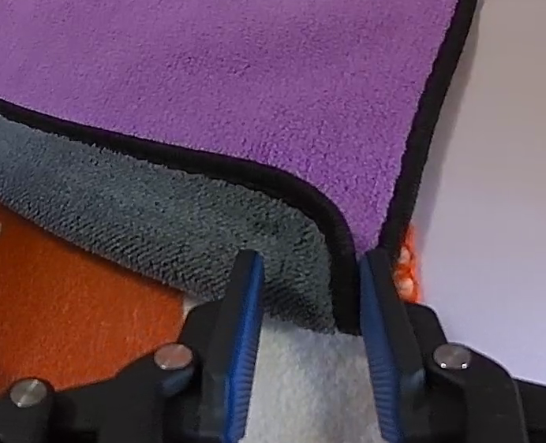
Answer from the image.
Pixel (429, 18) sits 17 centimetres from the camera.
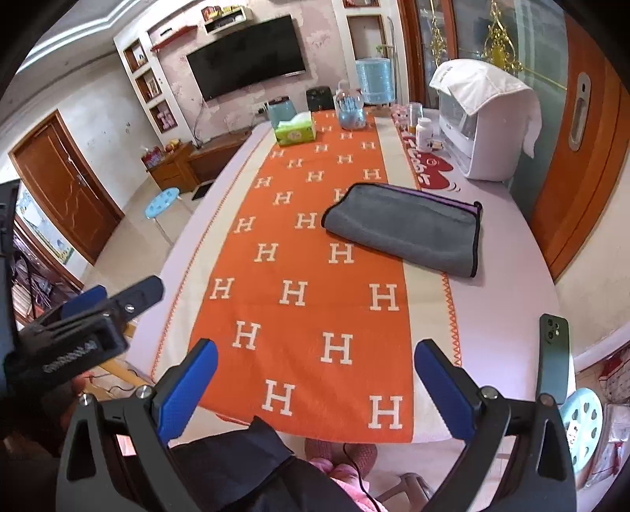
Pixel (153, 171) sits 213 centimetres from the camera.
